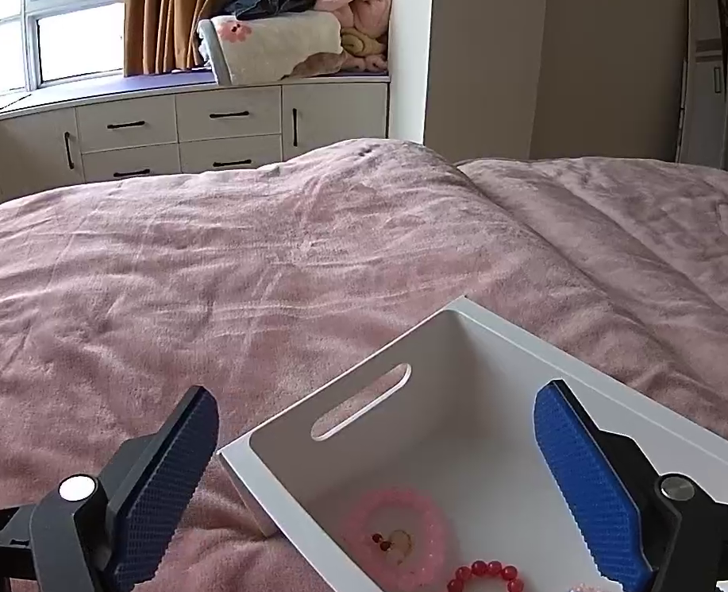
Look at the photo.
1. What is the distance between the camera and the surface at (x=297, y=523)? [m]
The surface at (x=297, y=523) appears at a camera distance of 0.204 meters.
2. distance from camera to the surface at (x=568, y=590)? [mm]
From the lens, the surface at (x=568, y=590) is about 241 millimeters away.
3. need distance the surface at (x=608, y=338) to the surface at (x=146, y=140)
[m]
The vector from the surface at (x=608, y=338) to the surface at (x=146, y=140) has a length of 1.543 meters.
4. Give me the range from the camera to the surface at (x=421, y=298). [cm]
From the lens, the surface at (x=421, y=298) is about 45.8 centimeters away.
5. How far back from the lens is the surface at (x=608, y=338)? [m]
The distance between the lens and the surface at (x=608, y=338) is 0.375 meters.
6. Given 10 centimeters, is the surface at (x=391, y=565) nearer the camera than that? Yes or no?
no
